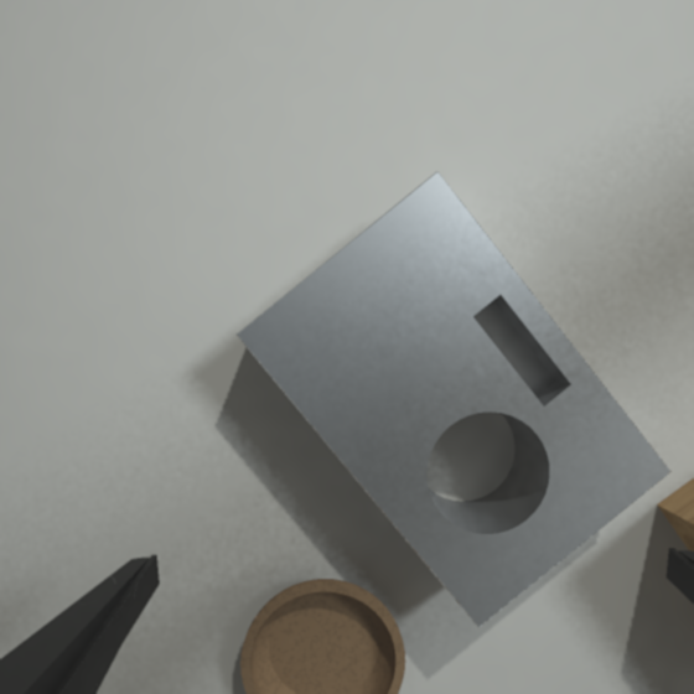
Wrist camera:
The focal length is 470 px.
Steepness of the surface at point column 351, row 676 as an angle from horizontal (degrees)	0
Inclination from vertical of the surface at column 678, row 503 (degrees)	0
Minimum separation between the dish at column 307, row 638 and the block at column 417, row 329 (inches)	1.0
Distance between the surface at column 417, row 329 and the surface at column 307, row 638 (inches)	5.2
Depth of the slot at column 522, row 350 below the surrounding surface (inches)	0.4
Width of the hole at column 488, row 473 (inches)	1.6
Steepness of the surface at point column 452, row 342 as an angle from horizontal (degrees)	0
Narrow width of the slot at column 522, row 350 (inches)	0.5
